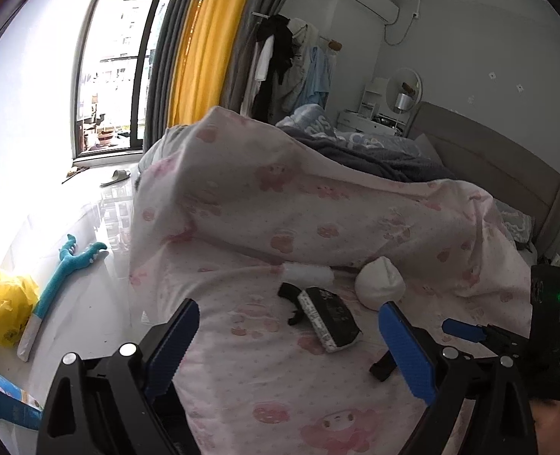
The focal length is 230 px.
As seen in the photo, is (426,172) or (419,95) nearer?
(426,172)

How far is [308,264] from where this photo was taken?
309mm

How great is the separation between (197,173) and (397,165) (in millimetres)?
420

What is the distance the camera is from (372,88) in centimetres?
218.1

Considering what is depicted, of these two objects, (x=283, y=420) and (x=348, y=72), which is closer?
(x=283, y=420)

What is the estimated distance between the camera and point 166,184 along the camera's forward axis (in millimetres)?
282

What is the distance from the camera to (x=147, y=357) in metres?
0.065

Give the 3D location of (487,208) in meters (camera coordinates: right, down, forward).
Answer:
(0.401, -0.044, 0.321)

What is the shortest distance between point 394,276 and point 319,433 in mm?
208

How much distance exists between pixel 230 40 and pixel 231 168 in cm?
179.9

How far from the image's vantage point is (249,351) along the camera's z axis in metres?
0.202

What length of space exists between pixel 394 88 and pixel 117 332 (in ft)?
9.570

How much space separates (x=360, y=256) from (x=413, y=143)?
1572 millimetres

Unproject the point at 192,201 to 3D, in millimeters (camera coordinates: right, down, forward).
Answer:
(-118, -36, 299)

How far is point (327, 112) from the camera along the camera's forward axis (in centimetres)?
227.0

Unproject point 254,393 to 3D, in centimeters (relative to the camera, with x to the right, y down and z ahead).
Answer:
(-2.4, 14.3, 16.4)

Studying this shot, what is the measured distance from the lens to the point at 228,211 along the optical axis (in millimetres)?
317

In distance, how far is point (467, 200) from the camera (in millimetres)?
366

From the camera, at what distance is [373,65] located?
2099 millimetres

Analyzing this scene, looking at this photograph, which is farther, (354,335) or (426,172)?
(426,172)

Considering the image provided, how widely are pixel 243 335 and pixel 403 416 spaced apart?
0.608ft

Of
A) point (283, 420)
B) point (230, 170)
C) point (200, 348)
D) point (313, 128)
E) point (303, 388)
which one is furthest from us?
point (313, 128)

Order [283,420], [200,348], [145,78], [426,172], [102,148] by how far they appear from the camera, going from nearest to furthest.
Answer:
[283,420] < [200,348] < [426,172] < [145,78] < [102,148]
